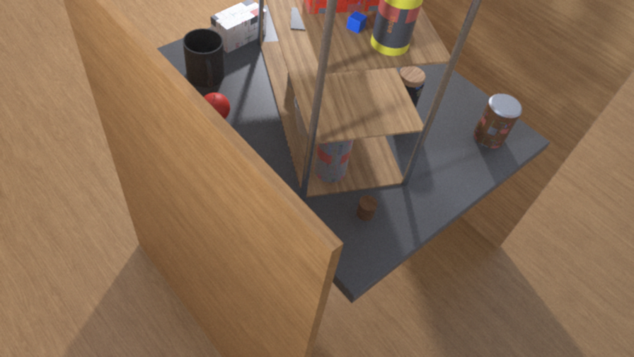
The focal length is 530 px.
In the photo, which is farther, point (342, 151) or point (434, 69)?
point (434, 69)

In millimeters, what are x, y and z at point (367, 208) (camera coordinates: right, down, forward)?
(99, 59, 1037)

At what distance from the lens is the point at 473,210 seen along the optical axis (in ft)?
6.581

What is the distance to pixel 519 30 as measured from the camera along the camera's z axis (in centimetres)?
149.5

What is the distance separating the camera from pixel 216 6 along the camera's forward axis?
2722mm

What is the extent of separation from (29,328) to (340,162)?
1212 mm

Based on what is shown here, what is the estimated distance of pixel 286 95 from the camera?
4.108 ft

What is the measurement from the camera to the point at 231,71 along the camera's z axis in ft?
4.225

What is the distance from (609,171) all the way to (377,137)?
1.598 meters

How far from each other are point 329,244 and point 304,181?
371mm

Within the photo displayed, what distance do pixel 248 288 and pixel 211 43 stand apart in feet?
1.918

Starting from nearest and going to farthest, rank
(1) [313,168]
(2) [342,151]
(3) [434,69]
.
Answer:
(2) [342,151], (1) [313,168], (3) [434,69]

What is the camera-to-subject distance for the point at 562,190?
7.277ft

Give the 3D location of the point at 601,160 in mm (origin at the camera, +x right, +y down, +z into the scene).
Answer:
(1263, -80, 2348)

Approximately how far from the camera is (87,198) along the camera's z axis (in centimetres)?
194.3

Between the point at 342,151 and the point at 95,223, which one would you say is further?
the point at 95,223

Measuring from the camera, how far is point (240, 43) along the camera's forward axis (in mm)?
1340

